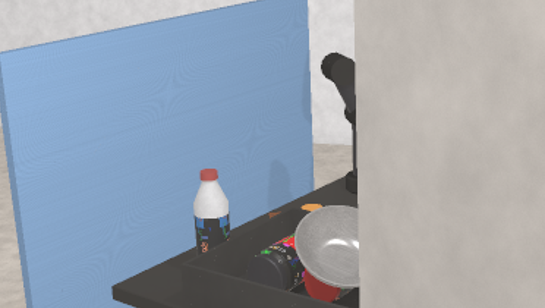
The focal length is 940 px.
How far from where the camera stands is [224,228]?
62.29 inches

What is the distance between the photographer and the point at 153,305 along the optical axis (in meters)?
1.536

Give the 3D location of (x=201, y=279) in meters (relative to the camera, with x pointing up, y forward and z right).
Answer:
(-0.194, 1.457, -0.110)

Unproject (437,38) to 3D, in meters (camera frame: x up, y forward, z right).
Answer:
(0.069, 0.564, 0.099)

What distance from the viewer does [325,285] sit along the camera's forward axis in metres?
1.458

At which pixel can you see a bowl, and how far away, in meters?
[330,245], 1.481 meters

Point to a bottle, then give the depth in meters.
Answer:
[210, 213], 1.564 meters

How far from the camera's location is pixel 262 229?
64.19 inches

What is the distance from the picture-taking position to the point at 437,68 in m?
0.569

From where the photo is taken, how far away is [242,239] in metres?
1.587

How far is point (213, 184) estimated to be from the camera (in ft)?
5.146

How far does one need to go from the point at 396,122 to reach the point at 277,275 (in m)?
0.893

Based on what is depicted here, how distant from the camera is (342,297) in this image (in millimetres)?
1501
